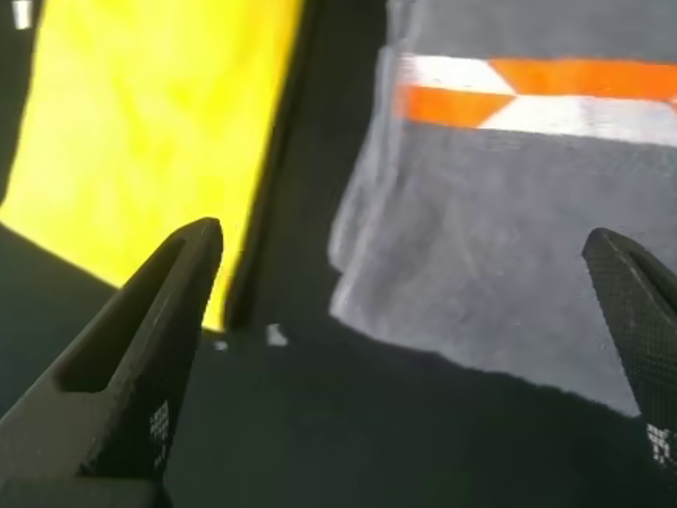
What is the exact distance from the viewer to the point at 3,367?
1.593 feet

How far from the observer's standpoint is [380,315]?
0.880 ft

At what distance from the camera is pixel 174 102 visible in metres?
0.369

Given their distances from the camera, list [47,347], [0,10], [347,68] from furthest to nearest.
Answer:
[0,10] → [47,347] → [347,68]

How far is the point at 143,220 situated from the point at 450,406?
259 millimetres

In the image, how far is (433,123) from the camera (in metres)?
0.238

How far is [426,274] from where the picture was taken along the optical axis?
255 millimetres

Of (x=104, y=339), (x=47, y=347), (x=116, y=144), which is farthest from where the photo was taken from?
(x=47, y=347)

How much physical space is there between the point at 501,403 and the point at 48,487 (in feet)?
0.751

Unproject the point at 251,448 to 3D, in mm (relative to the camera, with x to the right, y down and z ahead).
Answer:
(-57, 128, 332)

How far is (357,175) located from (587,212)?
124 mm

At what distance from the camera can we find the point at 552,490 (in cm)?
23.8

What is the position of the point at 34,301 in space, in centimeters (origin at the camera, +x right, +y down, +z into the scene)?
(-27.1, 4.3, 46.4)

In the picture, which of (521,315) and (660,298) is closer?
(660,298)

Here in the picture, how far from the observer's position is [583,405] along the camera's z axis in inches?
9.17

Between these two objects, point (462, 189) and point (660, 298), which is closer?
point (660, 298)

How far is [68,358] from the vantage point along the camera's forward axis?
3.31 inches

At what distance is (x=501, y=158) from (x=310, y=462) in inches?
8.35

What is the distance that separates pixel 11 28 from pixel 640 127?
0.557m

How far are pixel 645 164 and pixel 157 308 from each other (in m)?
0.185

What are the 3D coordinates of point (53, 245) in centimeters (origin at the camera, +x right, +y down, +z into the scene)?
(-23.9, -0.7, 43.6)

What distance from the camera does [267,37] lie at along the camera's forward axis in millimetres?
329

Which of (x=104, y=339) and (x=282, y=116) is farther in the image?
(x=282, y=116)
